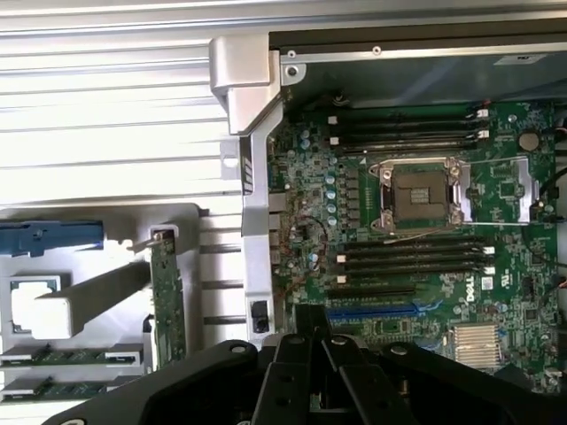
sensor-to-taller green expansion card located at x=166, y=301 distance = 12.6 in
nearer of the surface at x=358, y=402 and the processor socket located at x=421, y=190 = The surface at x=358, y=402
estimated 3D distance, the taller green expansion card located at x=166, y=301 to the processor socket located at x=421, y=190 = 10.7 in
